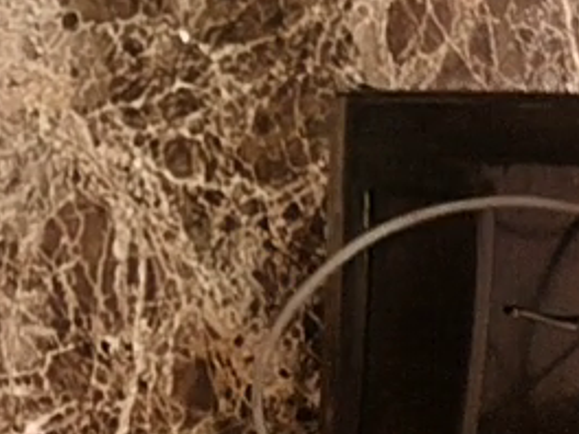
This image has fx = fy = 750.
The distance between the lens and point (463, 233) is 11.7 cm.
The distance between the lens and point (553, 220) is 16.4 cm.
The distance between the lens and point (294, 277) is 15.3 cm.
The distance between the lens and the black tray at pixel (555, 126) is 10.0 cm.
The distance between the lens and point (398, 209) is 11.7 cm.
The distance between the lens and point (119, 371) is 14.6 cm.
